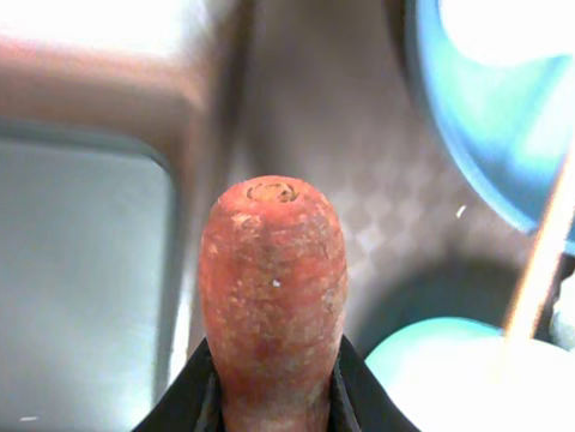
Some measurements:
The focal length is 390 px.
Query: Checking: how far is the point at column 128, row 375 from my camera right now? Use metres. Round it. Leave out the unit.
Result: 0.19
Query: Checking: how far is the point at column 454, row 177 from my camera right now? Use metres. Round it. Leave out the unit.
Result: 0.19
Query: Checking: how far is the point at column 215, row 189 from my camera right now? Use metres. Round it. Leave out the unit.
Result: 0.18
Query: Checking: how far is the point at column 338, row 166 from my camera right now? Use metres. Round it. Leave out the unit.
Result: 0.18
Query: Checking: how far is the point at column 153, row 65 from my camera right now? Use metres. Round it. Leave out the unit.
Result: 0.16
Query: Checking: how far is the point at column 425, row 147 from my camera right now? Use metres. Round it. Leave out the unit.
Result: 0.19
